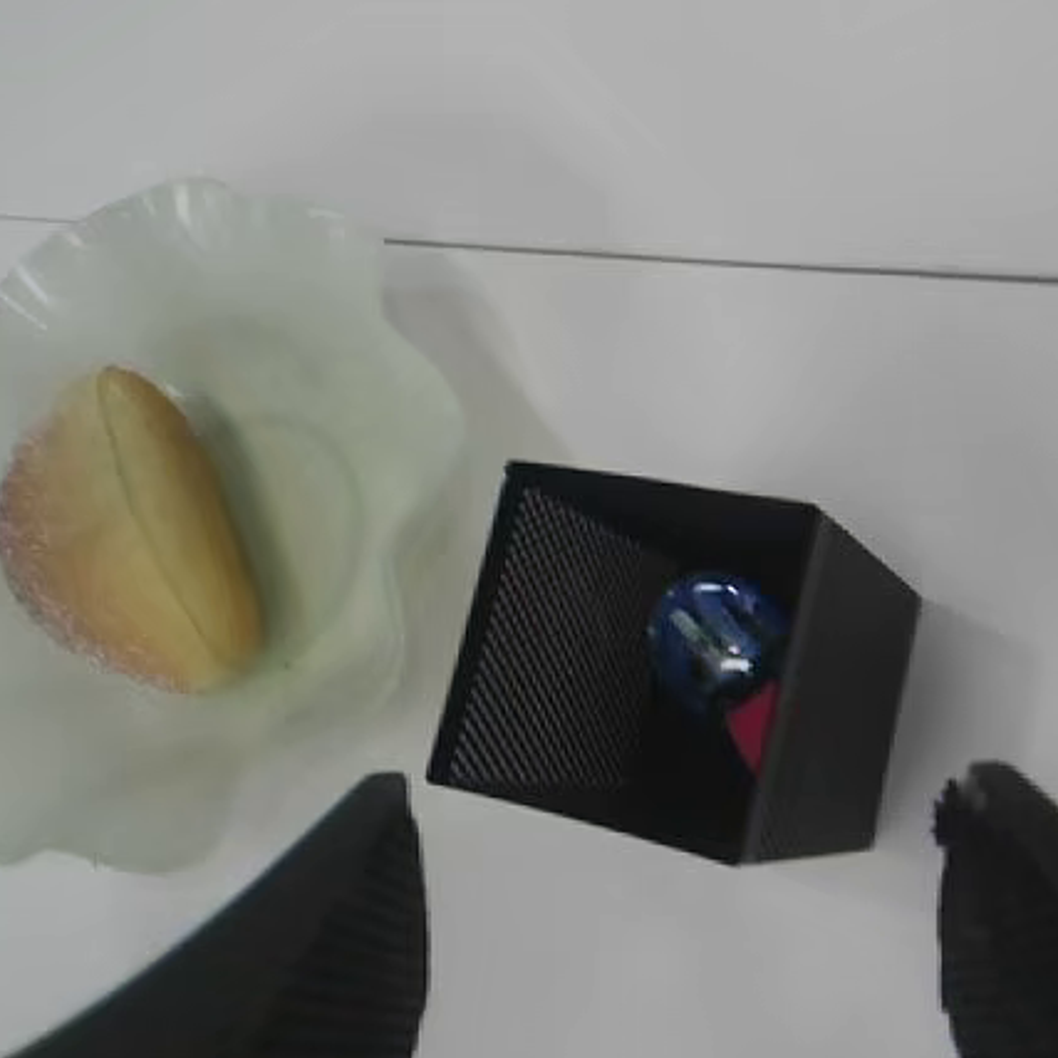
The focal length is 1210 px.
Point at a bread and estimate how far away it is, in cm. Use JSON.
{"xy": [117, 546], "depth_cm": 37.2}
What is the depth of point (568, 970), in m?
0.347
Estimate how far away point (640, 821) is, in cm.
26.1
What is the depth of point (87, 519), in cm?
37.3
